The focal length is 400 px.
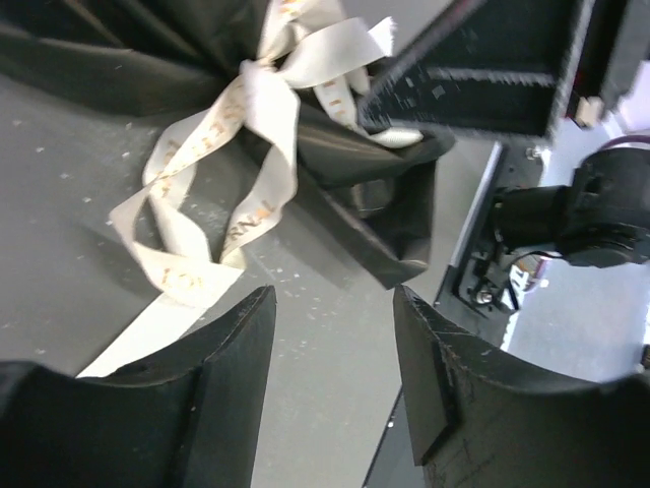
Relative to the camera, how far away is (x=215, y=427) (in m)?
0.077

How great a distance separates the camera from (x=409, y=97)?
0.167 m

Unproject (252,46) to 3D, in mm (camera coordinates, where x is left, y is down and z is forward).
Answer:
(39, -99, 197)

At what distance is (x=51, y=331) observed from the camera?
0.194 meters

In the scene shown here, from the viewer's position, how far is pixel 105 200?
20.7cm

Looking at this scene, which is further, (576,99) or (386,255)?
(386,255)

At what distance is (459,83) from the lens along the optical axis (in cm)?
15.6

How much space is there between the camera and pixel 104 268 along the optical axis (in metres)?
0.207

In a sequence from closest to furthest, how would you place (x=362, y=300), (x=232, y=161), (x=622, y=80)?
(x=622, y=80) → (x=232, y=161) → (x=362, y=300)

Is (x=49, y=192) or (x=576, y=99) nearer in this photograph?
(x=576, y=99)

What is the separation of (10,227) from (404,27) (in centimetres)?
31.0

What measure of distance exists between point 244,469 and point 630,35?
0.180 m

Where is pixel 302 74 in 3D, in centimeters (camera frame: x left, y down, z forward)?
(1.5, -9.1, 21.2)

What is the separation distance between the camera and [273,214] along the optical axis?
0.235m

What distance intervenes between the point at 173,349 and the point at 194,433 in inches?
1.02

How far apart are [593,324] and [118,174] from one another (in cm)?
60.9

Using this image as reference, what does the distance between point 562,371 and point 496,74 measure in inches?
18.76

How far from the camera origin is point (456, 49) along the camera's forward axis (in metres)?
0.151

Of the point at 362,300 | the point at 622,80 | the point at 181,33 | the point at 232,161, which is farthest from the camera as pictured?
the point at 362,300

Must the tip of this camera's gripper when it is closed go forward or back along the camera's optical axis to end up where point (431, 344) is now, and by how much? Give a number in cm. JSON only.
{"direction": "back", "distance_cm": 6.0}

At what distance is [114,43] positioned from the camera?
7.31 inches

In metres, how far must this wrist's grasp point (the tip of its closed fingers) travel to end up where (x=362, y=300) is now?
0.166

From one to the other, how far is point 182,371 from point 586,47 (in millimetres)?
173

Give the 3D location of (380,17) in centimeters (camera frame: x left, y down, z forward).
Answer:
(-4.0, -18.1, 31.5)

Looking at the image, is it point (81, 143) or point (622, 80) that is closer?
point (622, 80)

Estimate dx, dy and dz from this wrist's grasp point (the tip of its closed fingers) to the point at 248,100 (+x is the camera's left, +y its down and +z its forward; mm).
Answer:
(39, -87, 37)

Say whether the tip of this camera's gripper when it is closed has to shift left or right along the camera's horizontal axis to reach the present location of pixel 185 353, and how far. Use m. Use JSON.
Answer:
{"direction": "left", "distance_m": 0.032}
